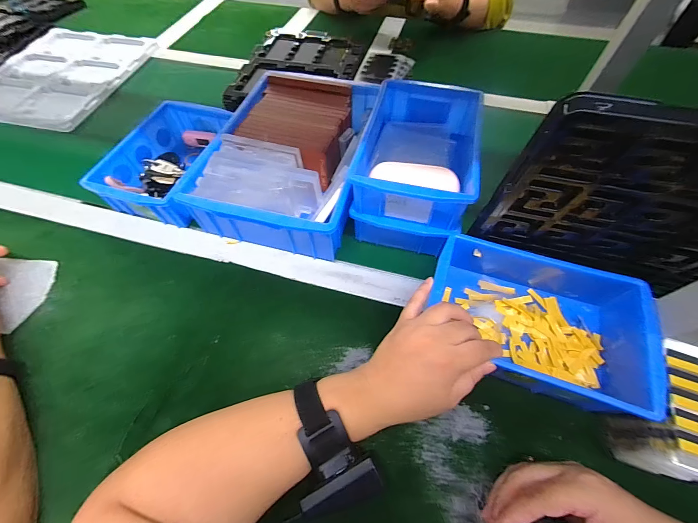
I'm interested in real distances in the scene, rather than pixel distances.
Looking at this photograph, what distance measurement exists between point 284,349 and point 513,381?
24.7 cm

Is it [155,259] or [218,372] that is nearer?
[218,372]

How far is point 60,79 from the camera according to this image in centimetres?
63.8

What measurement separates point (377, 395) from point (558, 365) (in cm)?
20.2

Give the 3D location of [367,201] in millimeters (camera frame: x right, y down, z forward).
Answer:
(21, -67, 340)

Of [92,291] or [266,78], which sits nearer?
[92,291]

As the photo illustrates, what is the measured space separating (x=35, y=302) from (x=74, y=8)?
925 mm

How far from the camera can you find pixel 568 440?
291mm

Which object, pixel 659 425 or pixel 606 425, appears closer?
pixel 659 425

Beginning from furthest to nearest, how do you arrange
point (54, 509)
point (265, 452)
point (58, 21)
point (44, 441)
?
point (58, 21), point (44, 441), point (54, 509), point (265, 452)

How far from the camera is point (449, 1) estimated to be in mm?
613

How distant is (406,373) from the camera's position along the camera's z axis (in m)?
0.25

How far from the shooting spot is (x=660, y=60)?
0.83 metres

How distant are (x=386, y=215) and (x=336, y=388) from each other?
0.20m

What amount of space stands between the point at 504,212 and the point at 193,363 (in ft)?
1.18

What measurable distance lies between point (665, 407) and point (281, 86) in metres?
0.58

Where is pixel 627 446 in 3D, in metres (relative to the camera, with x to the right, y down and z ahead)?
(0.244, 0.163, 0.265)

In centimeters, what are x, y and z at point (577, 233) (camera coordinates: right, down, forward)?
(21.6, -2.6, 28.5)

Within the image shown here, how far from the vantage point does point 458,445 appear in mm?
289

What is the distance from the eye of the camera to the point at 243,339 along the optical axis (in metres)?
0.35

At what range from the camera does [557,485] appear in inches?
8.79

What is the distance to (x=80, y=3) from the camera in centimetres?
82.5

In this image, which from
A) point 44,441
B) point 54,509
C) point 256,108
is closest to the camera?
point 54,509
